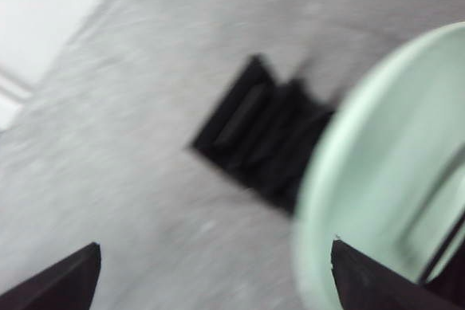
Prompt: The green plate near [385, 184]: left or right of the hand?
Response: right

Prompt: How much lateral travel brings the tool tip in line with the rack near [258, 136]? Give it in inches.
Response: That's 1.6 in to the right.

